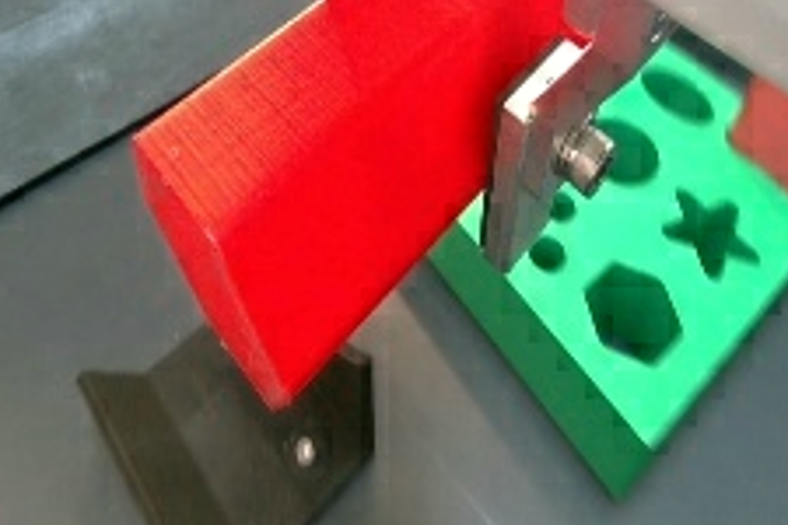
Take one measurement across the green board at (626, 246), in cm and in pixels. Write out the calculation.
True size ≈ 23.6 cm
Edges: (525, 380), (740, 95)
Apparent size = √((740 - 525)² + (380 - 95)²) = 357 px
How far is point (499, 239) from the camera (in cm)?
14.4
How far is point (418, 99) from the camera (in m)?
0.120
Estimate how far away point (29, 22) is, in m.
0.401
